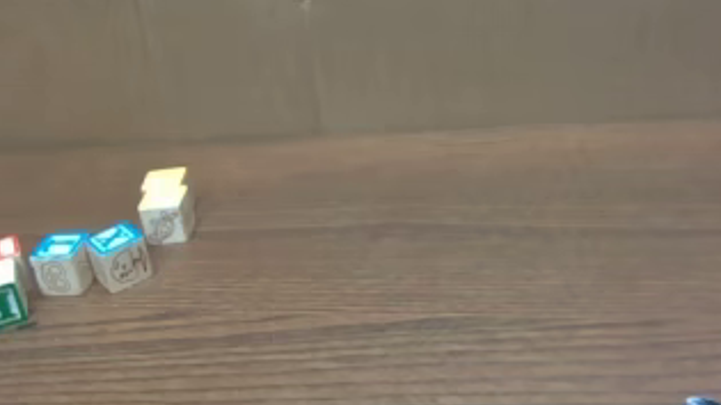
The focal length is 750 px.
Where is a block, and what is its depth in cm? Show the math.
Pixel: (60, 257)
Edges: (57, 233), (65, 294)
Size in pixels = sqrt((65 - 57)**2 + (294 - 233)**2) = 62 px
True size ~ 4.0 cm
Depth = focal length * true size / size in pixels = 750 * 4.0 / 62 = 48.4 cm
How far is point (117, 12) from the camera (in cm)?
65.0
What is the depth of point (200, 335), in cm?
42.3
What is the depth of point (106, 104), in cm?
69.6
